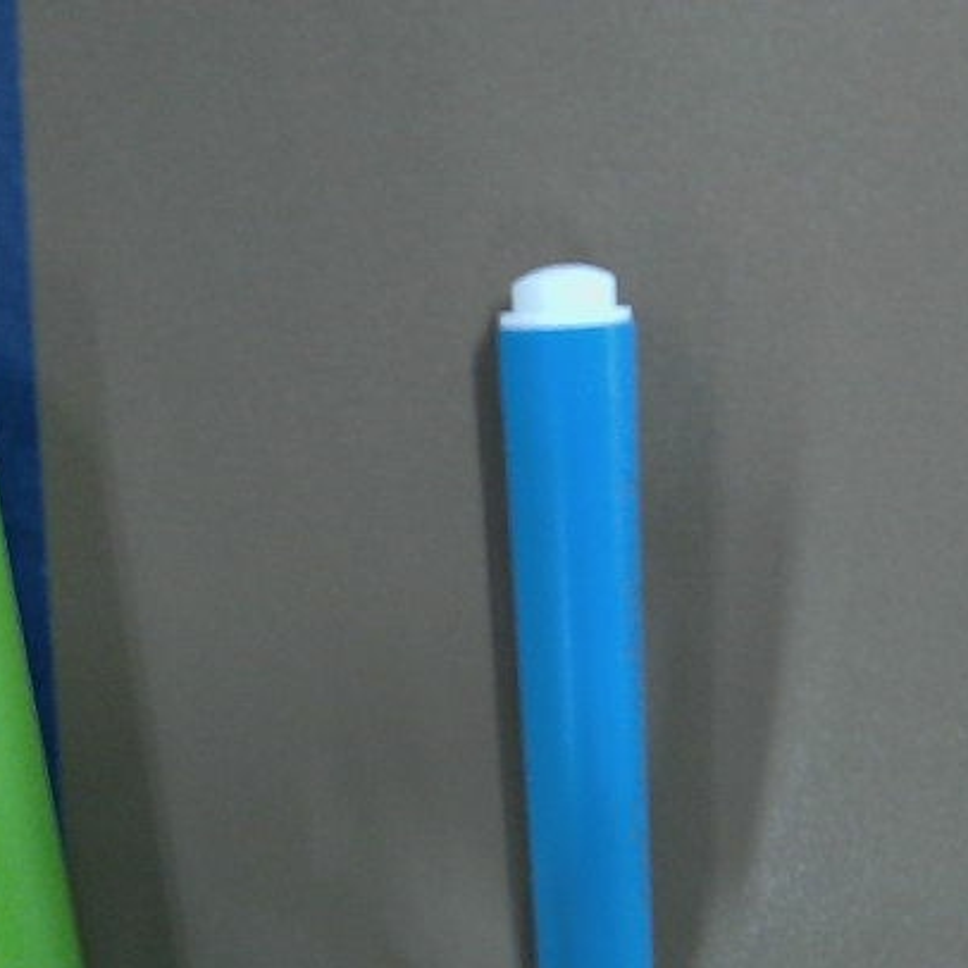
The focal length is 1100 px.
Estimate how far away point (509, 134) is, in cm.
12.9
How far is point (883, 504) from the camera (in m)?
0.143
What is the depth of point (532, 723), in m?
0.135
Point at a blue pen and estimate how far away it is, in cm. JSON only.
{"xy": [566, 332], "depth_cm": 12.0}
